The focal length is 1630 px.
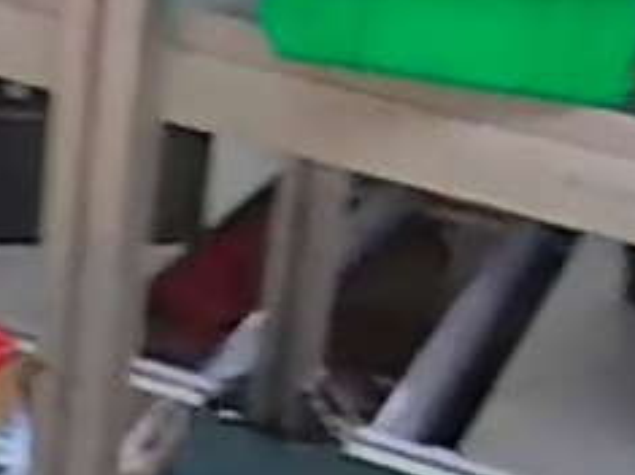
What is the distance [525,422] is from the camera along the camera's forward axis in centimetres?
169.1

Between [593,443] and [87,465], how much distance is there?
90.5 centimetres

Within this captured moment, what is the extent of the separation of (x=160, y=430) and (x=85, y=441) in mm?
264

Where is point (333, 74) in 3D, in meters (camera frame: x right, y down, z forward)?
(0.008, -0.076, 0.751)

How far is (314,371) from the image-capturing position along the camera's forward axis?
1209mm

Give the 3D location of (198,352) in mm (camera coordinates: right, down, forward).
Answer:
(-112, 108, 1548)

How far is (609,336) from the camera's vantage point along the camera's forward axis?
1.607 meters

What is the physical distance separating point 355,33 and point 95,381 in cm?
23.5

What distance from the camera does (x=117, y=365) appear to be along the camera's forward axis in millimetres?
834

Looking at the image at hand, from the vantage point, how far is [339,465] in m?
1.213

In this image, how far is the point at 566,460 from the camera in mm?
1680

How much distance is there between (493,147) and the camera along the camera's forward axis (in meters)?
0.760

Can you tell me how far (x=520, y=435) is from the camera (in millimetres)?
1696

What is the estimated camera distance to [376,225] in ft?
6.023

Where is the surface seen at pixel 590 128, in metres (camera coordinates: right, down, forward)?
(0.123, -0.049, 0.730)

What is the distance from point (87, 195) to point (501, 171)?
0.201 metres
